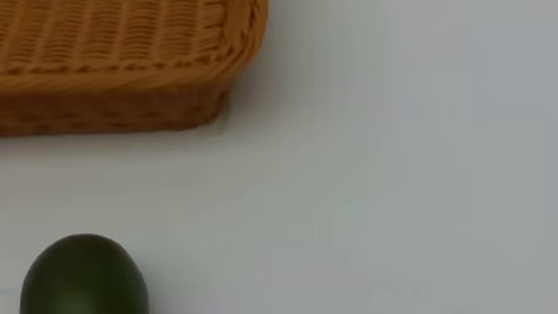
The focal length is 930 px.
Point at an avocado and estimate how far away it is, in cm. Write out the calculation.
Location: (86, 307)
Edges: (19, 310), (148, 310)
Apparent size = 148 − 19 = 129 px
True size ≈ 5.7 cm
Distance from the camera = focal length × true size ÷ apparent size = 930 × 5.7 ÷ 129 = 41.1 cm
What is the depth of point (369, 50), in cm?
58.7
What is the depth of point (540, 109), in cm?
53.5
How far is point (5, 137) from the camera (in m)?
0.562
